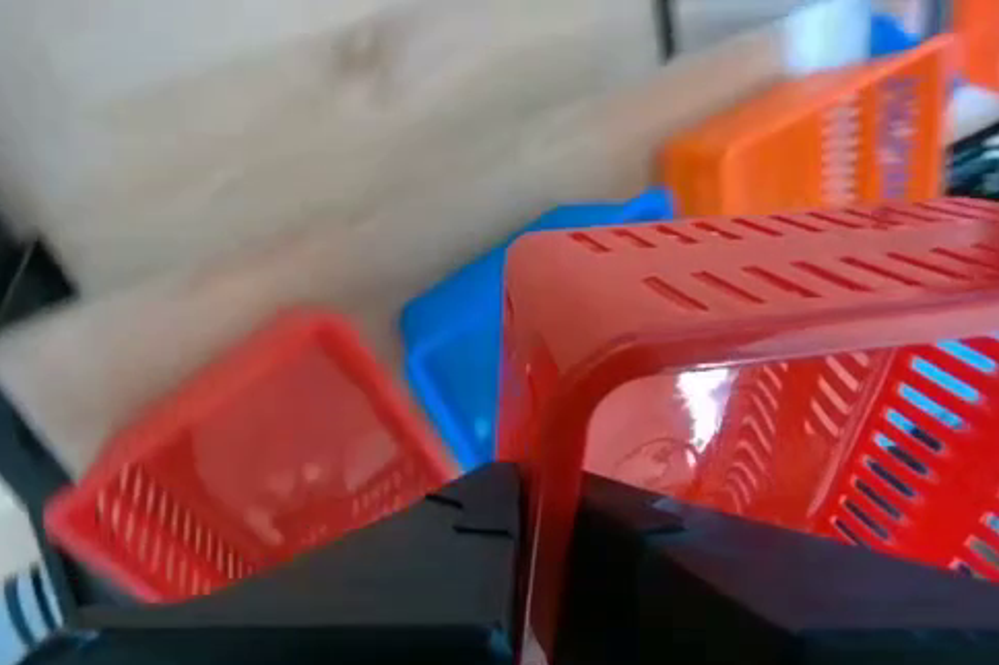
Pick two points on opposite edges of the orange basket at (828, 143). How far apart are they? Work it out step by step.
Physical size ≈ 12.4 cm
Edges: (676, 193), (942, 115)
Size in the image = √((942 − 676)² + (193 − 115)²) = 277 px
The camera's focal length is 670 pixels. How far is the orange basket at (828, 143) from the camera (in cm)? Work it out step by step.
Depth = focal length × physical size / size in the image = 670 × 12.4 / 277 = 30.0 cm
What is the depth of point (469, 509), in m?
0.078
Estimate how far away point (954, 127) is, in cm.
59.2
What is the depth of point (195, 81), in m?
0.347
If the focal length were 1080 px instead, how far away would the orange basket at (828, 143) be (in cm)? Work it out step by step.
Depth = focal length × physical size / size in the image = 1080 × 12.4 / 277 = 48.3 cm
